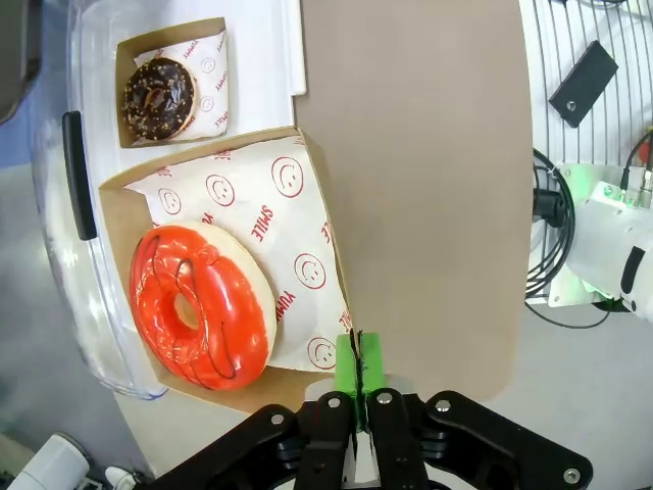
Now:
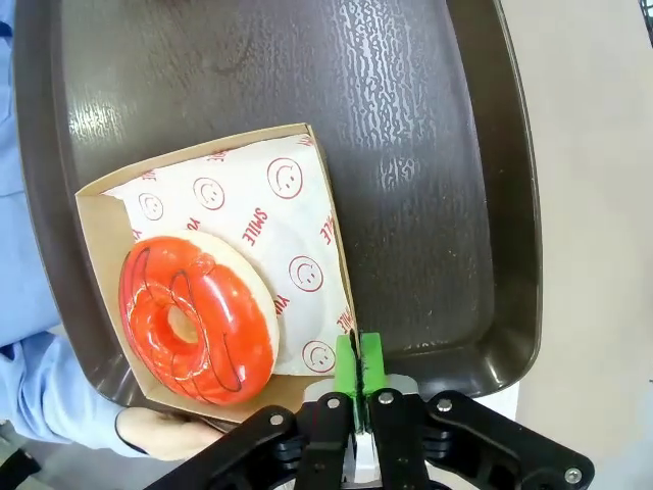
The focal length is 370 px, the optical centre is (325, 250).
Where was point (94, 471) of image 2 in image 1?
[36, 410]
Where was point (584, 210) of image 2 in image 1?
[392, 57]
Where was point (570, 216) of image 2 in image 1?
[375, 63]
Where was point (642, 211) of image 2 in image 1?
[478, 66]
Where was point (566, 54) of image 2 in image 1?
out of view
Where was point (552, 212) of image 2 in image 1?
[351, 58]
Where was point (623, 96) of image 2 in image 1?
out of view
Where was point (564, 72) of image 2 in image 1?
out of view
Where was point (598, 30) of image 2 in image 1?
out of view
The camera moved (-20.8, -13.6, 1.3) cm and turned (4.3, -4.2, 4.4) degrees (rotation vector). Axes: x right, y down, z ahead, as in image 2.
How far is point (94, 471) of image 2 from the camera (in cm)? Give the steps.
Match in image 1: (36, 410)
Lens distortion: too large to triangulate
Estimated depth ≈ 207.9 cm
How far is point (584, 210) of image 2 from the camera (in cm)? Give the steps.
Match in image 1: (392, 57)
Lens distortion: too large to triangulate
Estimated depth ≈ 34.2 cm
